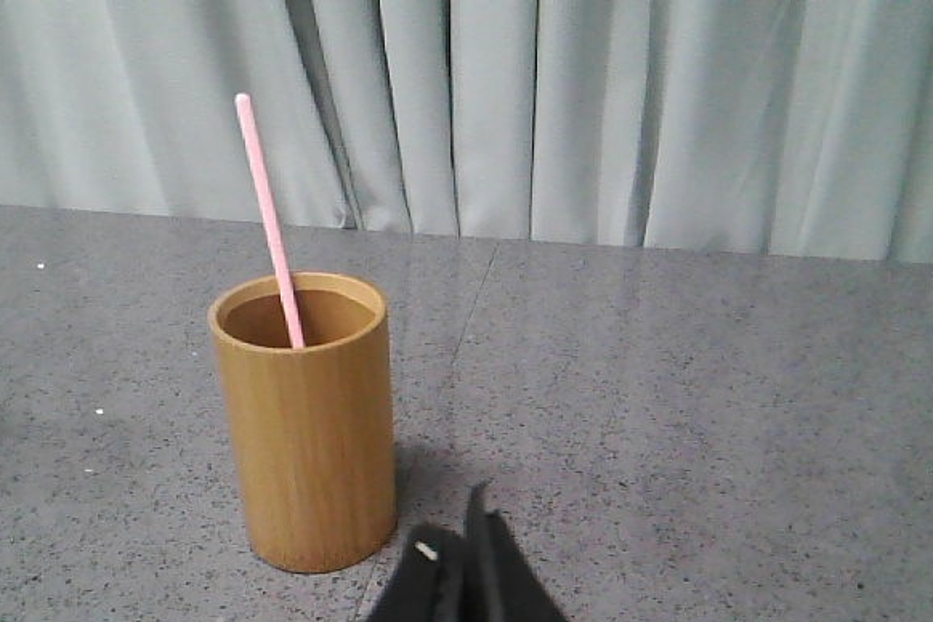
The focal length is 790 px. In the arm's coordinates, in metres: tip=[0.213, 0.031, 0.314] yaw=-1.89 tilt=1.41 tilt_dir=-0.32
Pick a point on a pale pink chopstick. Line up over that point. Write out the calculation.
Pale pink chopstick: pixel (246, 113)
Going straight down, the gripper lands: below the picture
Offset right in the picture ~ -0.097 m
Offset up in the picture ~ 0.300 m
Picture right, in the arm's axes = (cos(yaw), sin(yaw)) = (cos(-1.89), sin(-1.89)) = (-0.314, -0.949)
Picture up, in the arm's axes = (-sin(yaw), cos(yaw)) = (0.949, -0.314)
Move = offset right * picture right + offset up * picture up = -0.097 * (-0.314, -0.949) + 0.300 * (0.949, -0.314) = (0.315, -0.002) m
Target = tip + move = (0.213, 0.031) + (0.315, -0.002) = (0.528, 0.029) m
Distance to move = sqrt(0.315**2 + (-0.002)**2) = 0.315 m
Lined up before moving (within 0.02 m)? 0.315 >= 0.02, so no
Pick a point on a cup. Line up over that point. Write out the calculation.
Cup: pixel (310, 409)
Going straight down, the gripper lands: below the picture
Offset right in the picture ~ -0.067 m
Offset up in the picture ~ 0.206 m
Picture right, in the arm's axes = (cos(yaw), sin(yaw)) = (cos(-1.89), sin(-1.89)) = (-0.314, -0.949)
Picture up, in the arm's axes = (-sin(yaw), cos(yaw)) = (0.949, -0.314)
Move = offset right * picture right + offset up * picture up = -0.067 * (-0.314, -0.949) + 0.206 * (0.949, -0.314) = (0.217, -0.001) m
Target = tip + move = (0.213, 0.031) + (0.217, -0.001) = (0.430, 0.030) m
Distance to move = sqrt(0.217**2 + (-0.001)**2) = 0.217 m
Lined up before moving (within 0.02 m)? 0.217 >= 0.02, so no
